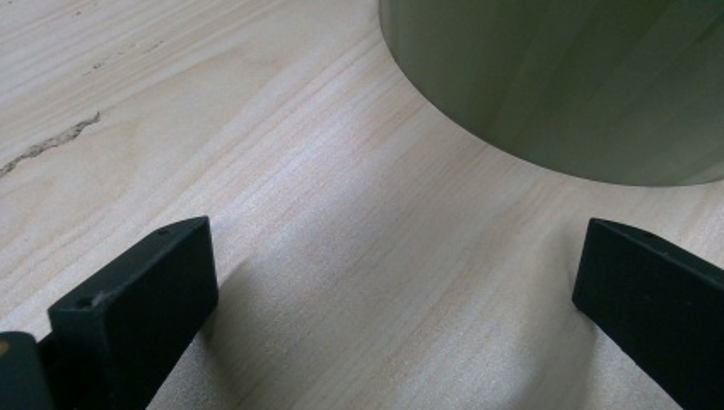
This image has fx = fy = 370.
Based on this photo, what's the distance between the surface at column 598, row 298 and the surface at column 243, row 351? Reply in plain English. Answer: Straight-line distance, the surface at column 598, row 298 to the surface at column 243, row 351: 83 millimetres.
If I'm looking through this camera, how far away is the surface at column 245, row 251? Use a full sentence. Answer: The distance between the lens and the surface at column 245, row 251 is 103 millimetres.
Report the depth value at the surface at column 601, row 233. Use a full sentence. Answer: The camera is separated from the surface at column 601, row 233 by 78 millimetres.
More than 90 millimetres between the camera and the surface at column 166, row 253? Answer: No.
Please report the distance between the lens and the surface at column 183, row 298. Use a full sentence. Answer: The surface at column 183, row 298 sits 73 millimetres from the camera.
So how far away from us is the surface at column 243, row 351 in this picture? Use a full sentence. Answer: Relative to the camera, the surface at column 243, row 351 sits at a depth of 91 millimetres.
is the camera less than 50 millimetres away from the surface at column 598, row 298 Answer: No.
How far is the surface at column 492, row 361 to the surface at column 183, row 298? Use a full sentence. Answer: Taking depth into account, the surface at column 492, row 361 and the surface at column 183, row 298 are 72 millimetres apart.
